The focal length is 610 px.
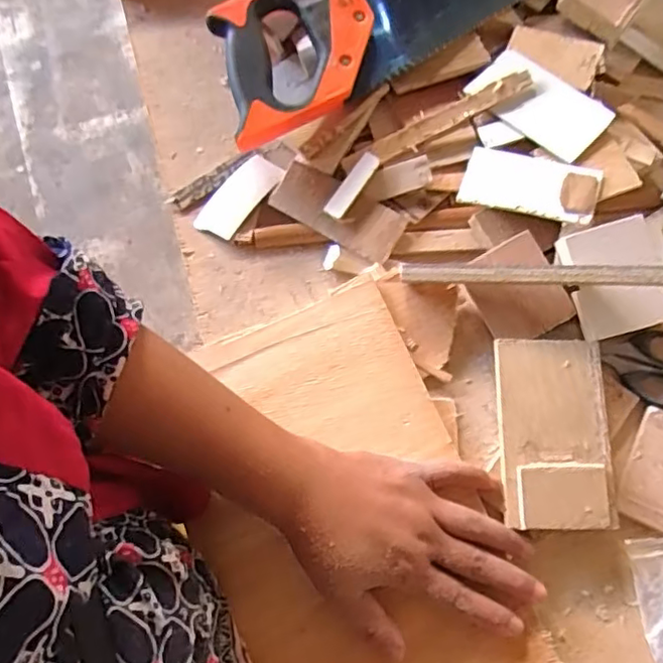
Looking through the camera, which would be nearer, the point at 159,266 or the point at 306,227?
the point at 306,227

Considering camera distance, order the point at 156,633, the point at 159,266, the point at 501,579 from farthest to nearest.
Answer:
the point at 159,266, the point at 501,579, the point at 156,633

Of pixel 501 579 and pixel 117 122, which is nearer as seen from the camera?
pixel 501 579

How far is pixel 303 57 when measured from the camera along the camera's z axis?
1.641 feet

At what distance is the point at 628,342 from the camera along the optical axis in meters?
0.440

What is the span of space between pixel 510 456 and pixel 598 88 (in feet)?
0.962

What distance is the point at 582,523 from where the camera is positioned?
0.387 metres

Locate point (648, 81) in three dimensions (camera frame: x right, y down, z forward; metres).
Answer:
(0.257, -0.203, 0.492)

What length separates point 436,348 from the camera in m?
0.445

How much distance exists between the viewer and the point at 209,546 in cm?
41.6

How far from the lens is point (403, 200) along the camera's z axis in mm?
471

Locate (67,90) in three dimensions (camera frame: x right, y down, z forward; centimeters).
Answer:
(-60.3, -55.1, 138.6)

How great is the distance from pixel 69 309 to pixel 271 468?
0.146 m

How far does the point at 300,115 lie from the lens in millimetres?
458

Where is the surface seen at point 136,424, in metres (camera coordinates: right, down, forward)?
(-0.109, 0.052, 0.341)

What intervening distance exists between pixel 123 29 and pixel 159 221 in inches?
17.10

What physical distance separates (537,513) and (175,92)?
0.427 m

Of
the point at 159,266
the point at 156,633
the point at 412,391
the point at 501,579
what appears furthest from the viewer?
the point at 159,266

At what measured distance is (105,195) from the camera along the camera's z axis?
4.406ft

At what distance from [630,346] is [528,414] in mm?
96

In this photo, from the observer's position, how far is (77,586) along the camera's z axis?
0.803ft

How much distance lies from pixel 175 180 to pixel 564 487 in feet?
1.231

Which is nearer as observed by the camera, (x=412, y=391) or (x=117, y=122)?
(x=412, y=391)
